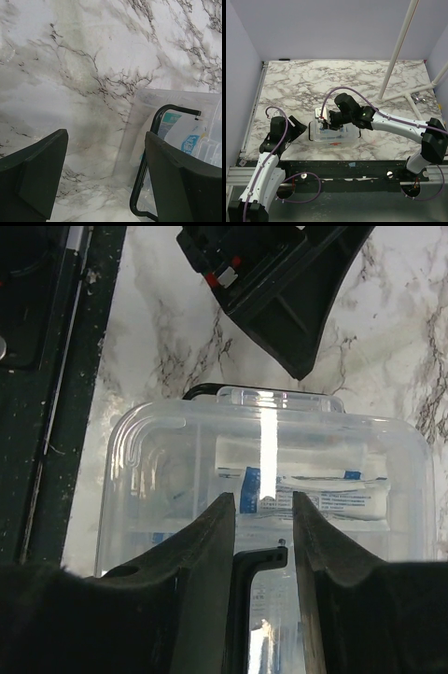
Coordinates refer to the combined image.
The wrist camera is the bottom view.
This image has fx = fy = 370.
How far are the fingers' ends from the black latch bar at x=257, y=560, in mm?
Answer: 34 mm
